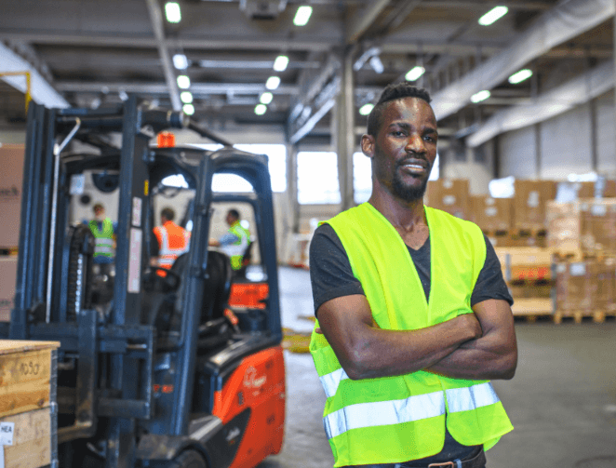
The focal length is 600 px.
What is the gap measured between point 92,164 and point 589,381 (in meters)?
5.99

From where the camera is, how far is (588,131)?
1736 centimetres

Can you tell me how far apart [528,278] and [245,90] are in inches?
439

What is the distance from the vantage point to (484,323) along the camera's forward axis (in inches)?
65.3

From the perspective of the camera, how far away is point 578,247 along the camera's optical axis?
11.6m

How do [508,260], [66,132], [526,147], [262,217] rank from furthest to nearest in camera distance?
1. [526,147]
2. [508,260]
3. [262,217]
4. [66,132]

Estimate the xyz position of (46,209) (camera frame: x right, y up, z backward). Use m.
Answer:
(-1.32, 0.12, -3.08)

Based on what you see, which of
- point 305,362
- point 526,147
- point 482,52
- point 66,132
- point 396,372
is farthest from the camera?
point 526,147

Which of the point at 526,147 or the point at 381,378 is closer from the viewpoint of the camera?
the point at 381,378

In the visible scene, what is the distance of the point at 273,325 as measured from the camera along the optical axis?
432 cm

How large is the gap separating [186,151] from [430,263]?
201 centimetres

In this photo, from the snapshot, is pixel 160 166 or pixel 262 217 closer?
pixel 160 166

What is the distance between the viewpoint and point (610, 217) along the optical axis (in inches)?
467

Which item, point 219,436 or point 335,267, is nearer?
point 335,267

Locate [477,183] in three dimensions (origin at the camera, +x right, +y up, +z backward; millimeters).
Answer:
(7187, 2126, -25366)

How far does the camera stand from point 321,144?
2769 centimetres

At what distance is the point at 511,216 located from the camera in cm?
1299

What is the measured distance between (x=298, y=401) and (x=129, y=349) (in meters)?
3.56

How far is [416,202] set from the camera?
172cm

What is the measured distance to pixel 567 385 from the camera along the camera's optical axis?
6667mm

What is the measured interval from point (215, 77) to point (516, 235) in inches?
424

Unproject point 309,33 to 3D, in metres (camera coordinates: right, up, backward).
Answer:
(0.03, 4.36, -13.08)

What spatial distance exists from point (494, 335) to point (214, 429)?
217 centimetres
